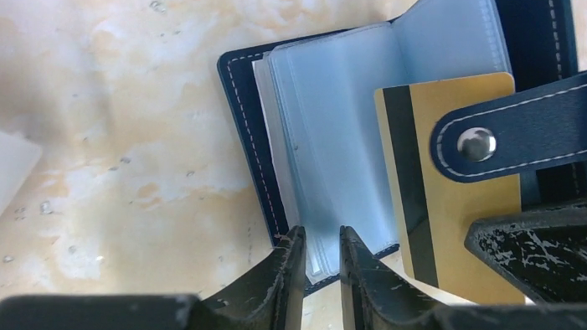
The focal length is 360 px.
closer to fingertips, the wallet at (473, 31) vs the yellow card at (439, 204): the yellow card
